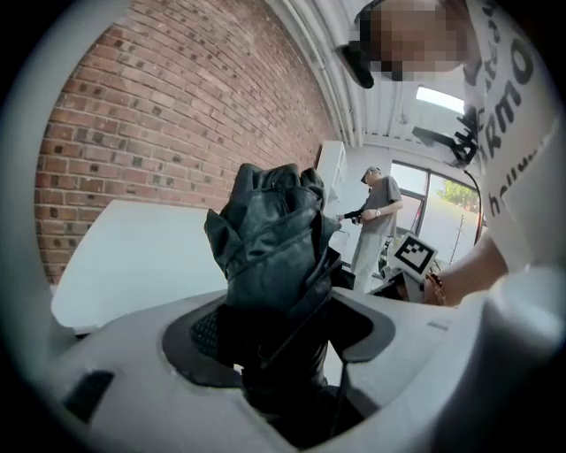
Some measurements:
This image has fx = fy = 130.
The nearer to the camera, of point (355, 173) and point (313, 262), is point (313, 262).
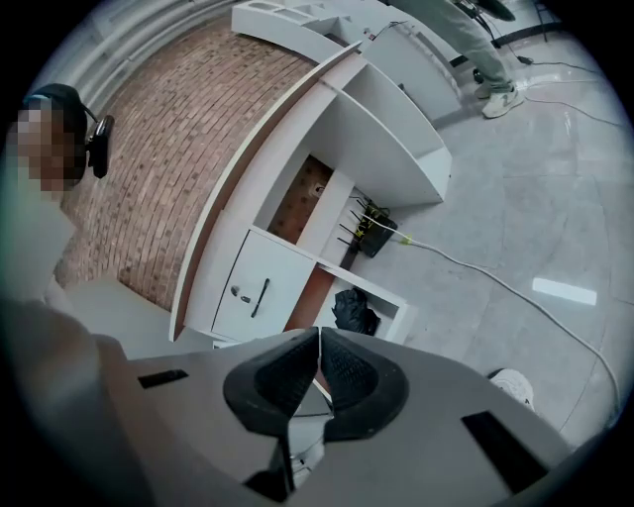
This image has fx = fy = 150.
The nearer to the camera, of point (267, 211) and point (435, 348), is point (435, 348).
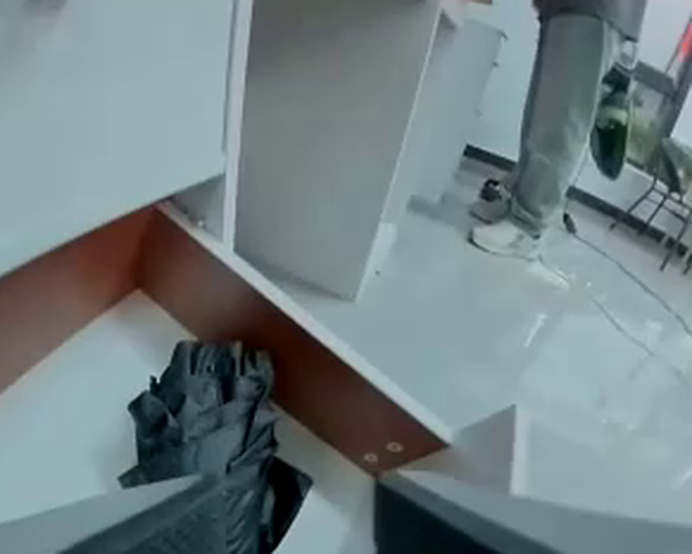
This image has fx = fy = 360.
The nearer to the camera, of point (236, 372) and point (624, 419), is point (236, 372).
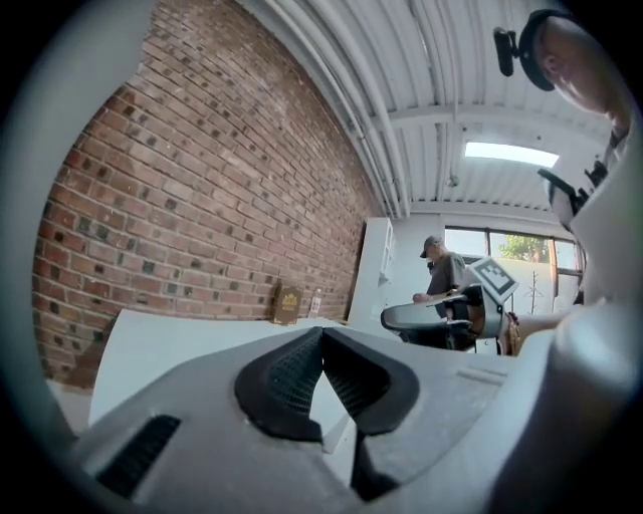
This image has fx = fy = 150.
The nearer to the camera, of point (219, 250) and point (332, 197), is point (219, 250).
